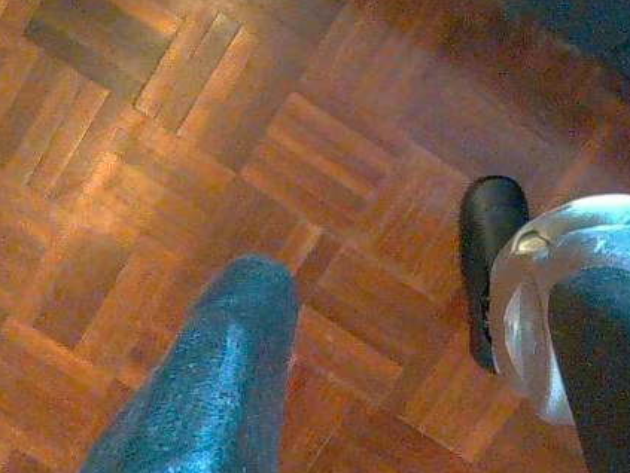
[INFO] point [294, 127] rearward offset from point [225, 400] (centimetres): 57
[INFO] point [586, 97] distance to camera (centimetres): 59
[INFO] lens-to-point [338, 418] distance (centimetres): 66
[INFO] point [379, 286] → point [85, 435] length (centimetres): 38
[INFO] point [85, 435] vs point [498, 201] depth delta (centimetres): 11
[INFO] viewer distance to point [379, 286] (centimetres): 64
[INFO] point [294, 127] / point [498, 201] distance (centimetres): 22
